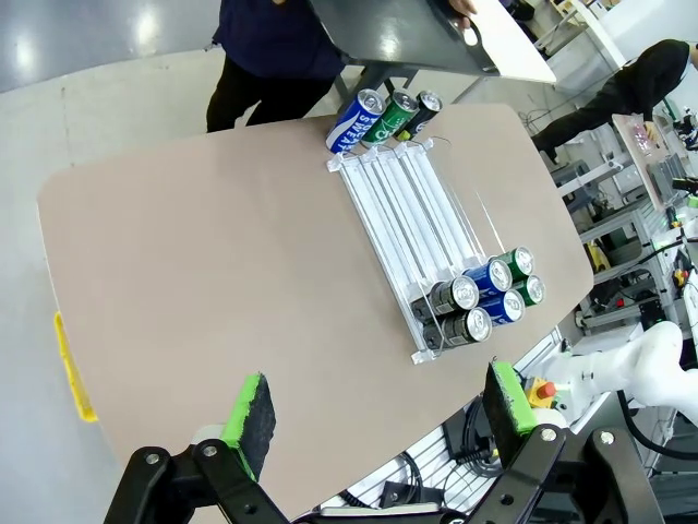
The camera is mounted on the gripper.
Estimate how far from the lens the rack at 398,209 is. Answer in meters. No need to be exact.
Answer: 0.7 meters.
Between the rack at 398,209 and the surface at 22,218, what's the distance in meters? No need to be exact.
Answer: 1.4 meters.
Please verify whether the lens is less than 0.6 meters from the surface at 22,218. Write 1 for yes and 0 for no.
Answer: 0
How far does the surface at 685,323 lie from the point of view of this shot in meters? No need to be exact.
Answer: 1.8 meters.
The surface at 601,255: less than 4 meters from camera? Write 1 for yes and 0 for no.
Answer: 1
What's the spatial distance between the surface at 685,323 and the surface at 205,209 in meters? No need to be exact.
Answer: 2.6 meters.
Could you estimate how far the surface at 588,297 is from the camera in meters? No need to be exact.
Answer: 2.3 meters.
